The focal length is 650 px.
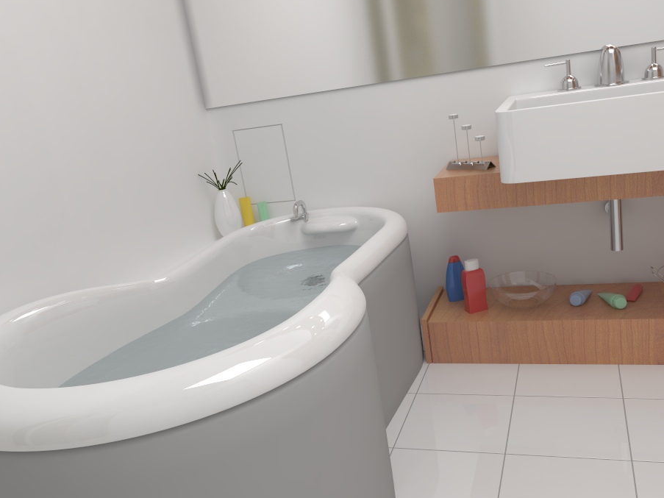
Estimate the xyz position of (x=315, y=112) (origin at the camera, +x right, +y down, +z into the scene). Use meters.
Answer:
(-0.07, -0.56, 2.71)

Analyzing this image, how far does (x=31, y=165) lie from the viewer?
1.94m

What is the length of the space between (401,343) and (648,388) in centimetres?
80

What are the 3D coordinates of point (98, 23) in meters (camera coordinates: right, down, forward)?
(-0.80, -0.77, 2.25)

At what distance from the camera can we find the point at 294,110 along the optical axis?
2733 mm

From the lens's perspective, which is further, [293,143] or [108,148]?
[293,143]

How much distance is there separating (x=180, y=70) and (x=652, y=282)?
2.04 metres

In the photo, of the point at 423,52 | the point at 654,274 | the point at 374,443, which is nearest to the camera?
the point at 374,443

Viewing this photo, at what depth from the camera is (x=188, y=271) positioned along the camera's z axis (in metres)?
2.21

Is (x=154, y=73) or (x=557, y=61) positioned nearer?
(x=557, y=61)

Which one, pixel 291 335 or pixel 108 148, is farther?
pixel 108 148

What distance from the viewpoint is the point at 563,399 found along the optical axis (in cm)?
208

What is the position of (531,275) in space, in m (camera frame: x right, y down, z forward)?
(0.78, 0.10, 2.53)

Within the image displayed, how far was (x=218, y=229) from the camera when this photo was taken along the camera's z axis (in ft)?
9.50

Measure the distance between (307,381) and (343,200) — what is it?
1.60 m

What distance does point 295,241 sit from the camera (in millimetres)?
2723

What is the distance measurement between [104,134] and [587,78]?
1.70m

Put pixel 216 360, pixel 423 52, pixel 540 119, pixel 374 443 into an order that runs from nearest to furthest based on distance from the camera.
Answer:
pixel 216 360, pixel 374 443, pixel 540 119, pixel 423 52

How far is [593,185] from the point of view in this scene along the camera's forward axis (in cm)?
209

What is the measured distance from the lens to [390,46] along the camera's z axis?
2.52 m

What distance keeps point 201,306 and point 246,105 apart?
1.01 metres

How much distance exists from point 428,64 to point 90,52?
121 centimetres

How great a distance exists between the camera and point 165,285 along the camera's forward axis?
2088mm
